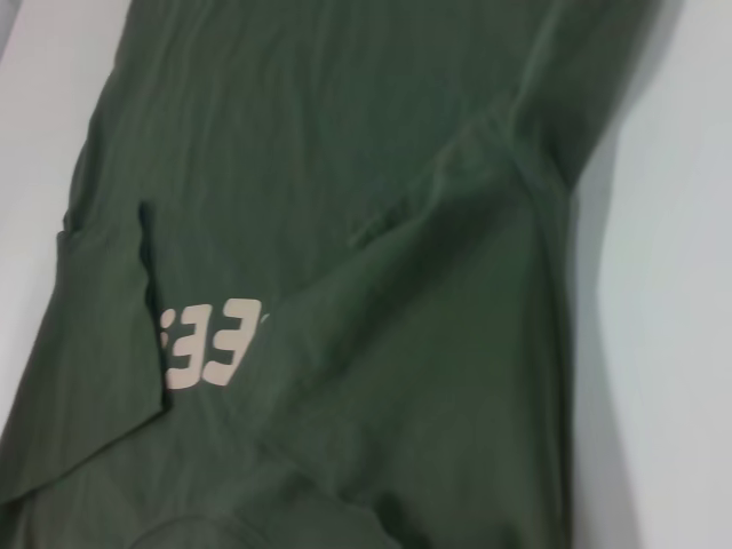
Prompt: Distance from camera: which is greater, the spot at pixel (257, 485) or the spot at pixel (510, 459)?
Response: The spot at pixel (257, 485)

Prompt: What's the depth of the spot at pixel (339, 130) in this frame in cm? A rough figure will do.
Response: 42 centimetres

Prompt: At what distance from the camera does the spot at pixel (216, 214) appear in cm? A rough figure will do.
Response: 47 centimetres

